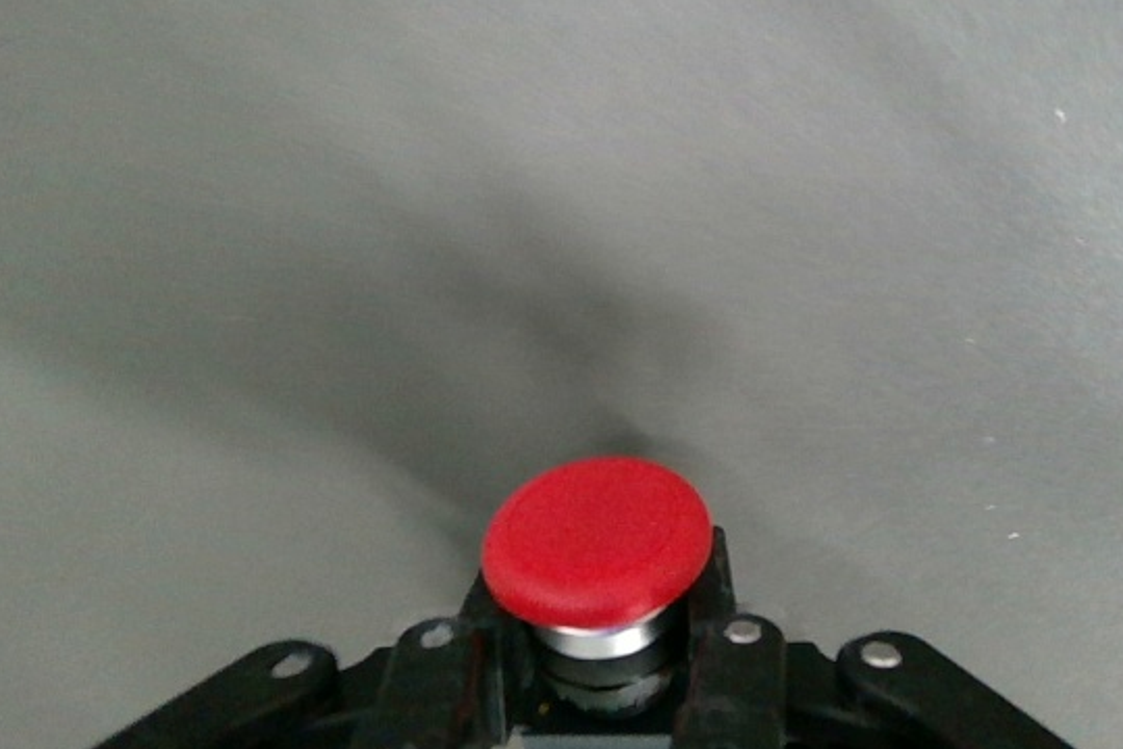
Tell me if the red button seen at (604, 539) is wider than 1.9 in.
No
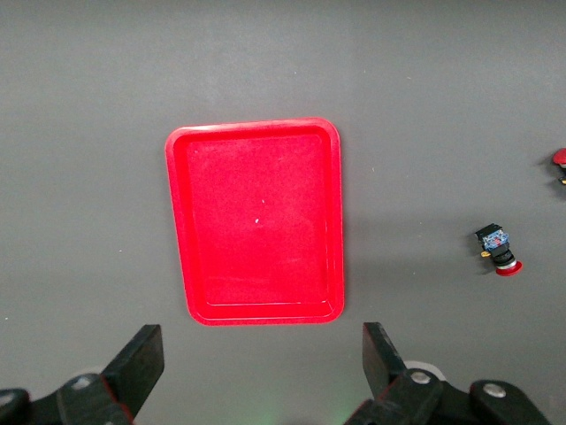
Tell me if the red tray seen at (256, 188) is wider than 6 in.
Yes
